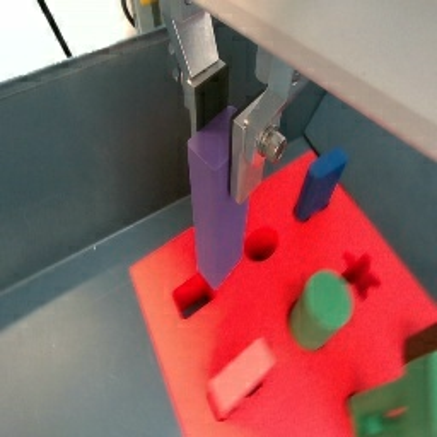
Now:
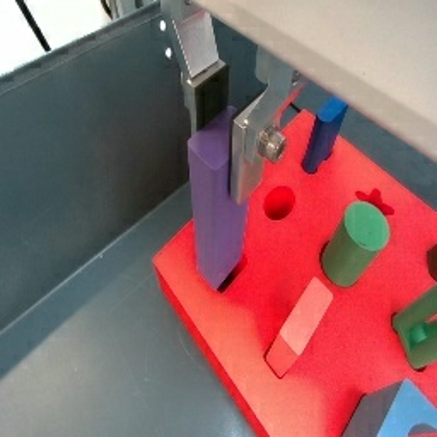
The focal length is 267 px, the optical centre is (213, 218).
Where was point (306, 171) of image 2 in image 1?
[297, 217]
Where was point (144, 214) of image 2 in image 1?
[140, 217]
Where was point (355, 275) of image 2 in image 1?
[316, 343]
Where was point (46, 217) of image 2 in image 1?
[47, 204]
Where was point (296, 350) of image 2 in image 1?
[222, 405]
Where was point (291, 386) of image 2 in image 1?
[229, 432]
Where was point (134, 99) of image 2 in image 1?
[137, 113]
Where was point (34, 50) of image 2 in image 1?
[58, 51]
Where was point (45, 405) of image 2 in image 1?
[22, 369]
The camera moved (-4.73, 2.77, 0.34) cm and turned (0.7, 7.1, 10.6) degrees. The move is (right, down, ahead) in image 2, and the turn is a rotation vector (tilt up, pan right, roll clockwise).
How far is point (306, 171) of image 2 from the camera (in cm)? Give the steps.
Same point in image 1: (297, 217)
Lens distortion: small, but non-square pixels can throw off triangulation
Depth: about 28.2 cm
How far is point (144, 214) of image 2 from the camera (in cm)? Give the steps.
Same point in image 1: (140, 217)
Lens distortion: small
Corrected for the turn = (140, 217) rotated by (-0.7, -7.1, -10.6) degrees = (105, 237)
Shift in x = 105 - 144 = -39 px
Pixels from centre = 105 - 213 = -108 px
Depth = (focal length * move right - pixels from centre * move ahead) / shift = (267 * (-4.73) - (-108) * 0.34) / (-39) = (-1262.91 - (-36.72)) / (-39) = -1226.19 / (-39) = 31.4 cm
